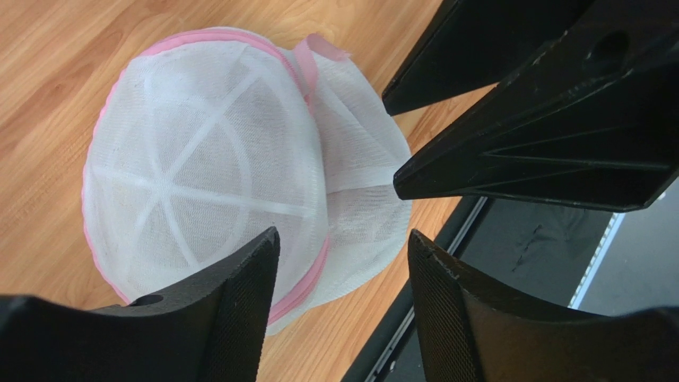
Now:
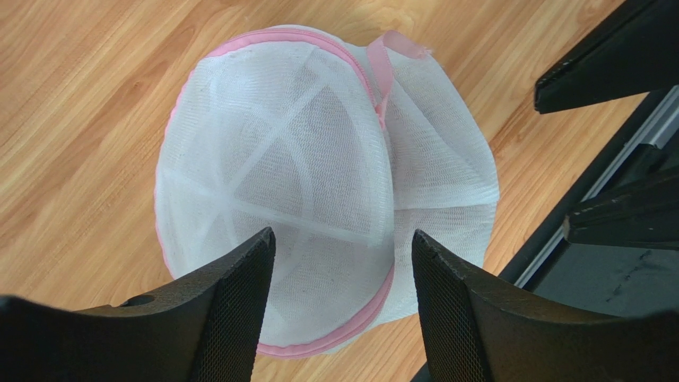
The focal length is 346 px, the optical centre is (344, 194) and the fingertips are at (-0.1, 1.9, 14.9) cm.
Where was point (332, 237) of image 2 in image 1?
[270, 212]
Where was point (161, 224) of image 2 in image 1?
[90, 224]
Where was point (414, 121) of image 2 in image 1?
[339, 113]
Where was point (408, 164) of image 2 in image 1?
[336, 151]
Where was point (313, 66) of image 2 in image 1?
[246, 61]
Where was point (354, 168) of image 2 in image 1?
[288, 148]
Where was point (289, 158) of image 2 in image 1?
[227, 142]
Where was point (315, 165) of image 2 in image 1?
[251, 147]
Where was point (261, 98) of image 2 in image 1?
[197, 90]
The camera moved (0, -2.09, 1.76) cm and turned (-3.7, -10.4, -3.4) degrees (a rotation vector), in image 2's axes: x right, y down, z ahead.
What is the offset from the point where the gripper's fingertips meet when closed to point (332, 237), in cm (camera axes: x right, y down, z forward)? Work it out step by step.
Match in image 1: (270, 212)
Lens distortion: small
Corrected for the turn = (270, 212) rotated by (3.7, 10.4, 3.4) degrees = (334, 187)
Shift in y = 187 - 237 = -50 px
Pixels from centre = 187 - 194 = -7 px
Depth = (focal length * move down - pixels from centre * move ahead) / shift = (346 * (-2.09) - (-7) * 1.76) / (-50) = (-723.14 - (-12.32)) / (-50) = -710.82 / (-50) = 14.2 cm
Right of the camera = (x - centre x) * depth / focal length = (332 - 344) * 14.2 / 346 = -0.5 cm
Down from the camera = (y - centre y) * depth / focal length = (237 - 194) * 14.2 / 346 = 1.8 cm
Offset = (right, down, depth) - fingertips = (-0.5, 1.8, 14.2) - (-0.1, 1.9, 14.9) = (-0.4, -0.1, -0.7) cm
Would closing now pinch that exact spot? yes
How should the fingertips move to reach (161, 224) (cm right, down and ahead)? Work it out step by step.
Match in image 1: (90, 224)
Lens distortion: small
Corrected for the turn = (90, 224) rotated by (3.7, 10.4, 3.4) degrees = (176, 188)
Shift in y = 188 - 224 = -36 px
Pixels from centre = 188 - 194 = -6 px
Depth = (focal length * move down - pixels from centre * move ahead) / shift = (346 * (-2.09) - (-6) * 1.76) / (-36) = (-723.14 - (-10.56)) / (-36) = -712.58 / (-36) = 19.8 cm
Right of the camera = (x - centre x) * depth / focal length = (161 - 344) * 19.8 / 346 = -10.5 cm
Down from the camera = (y - centre y) * depth / focal length = (224 - 194) * 19.8 / 346 = 1.7 cm
Offset = (right, down, depth) - fingertips = (-10.5, 1.7, 19.8) - (-0.1, 1.9, 14.9) = (-10.4, -0.2, 4.9) cm
Would closing now pinch that exact spot? no
